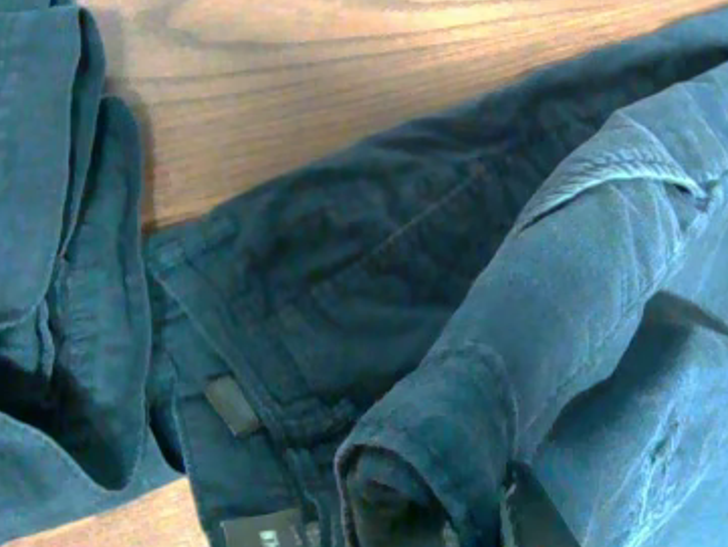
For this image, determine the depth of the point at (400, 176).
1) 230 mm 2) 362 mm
2) 362 mm
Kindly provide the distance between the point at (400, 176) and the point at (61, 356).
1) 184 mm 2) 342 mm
1) 184 mm
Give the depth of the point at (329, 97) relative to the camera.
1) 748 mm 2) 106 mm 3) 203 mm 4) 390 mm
4) 390 mm
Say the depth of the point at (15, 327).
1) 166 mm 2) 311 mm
2) 311 mm
